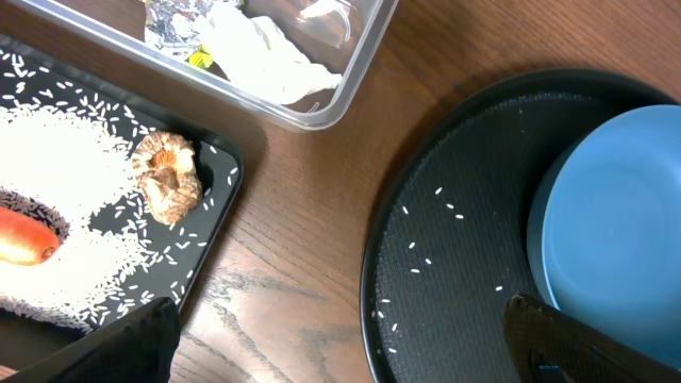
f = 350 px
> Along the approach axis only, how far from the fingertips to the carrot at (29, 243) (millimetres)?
120 millimetres from the fingertips.
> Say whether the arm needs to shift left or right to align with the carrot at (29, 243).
My answer: left.
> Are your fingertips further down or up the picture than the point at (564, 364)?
The fingertips are further up in the picture.
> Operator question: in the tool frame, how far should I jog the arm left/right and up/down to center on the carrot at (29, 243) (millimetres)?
You'd move 211 millimetres to the left and 60 millimetres down.
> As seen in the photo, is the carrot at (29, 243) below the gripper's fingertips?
No.
